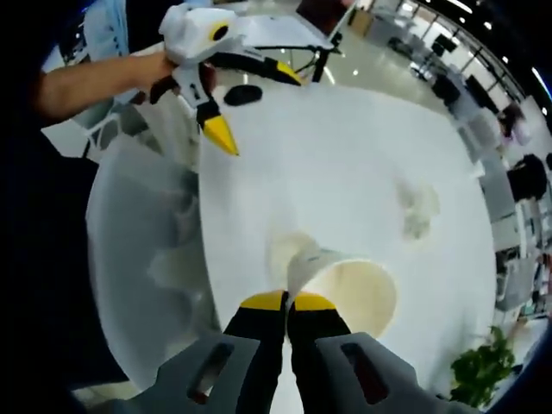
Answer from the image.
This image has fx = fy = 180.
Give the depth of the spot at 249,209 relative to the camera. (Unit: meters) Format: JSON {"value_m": 0.329}
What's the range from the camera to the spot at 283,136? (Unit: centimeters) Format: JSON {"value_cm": 38.7}
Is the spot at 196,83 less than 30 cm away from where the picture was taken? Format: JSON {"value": true}
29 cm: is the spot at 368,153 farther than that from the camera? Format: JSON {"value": true}
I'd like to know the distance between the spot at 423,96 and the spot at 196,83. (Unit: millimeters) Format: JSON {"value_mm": 4259}
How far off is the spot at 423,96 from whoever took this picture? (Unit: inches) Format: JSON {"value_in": 93.5}
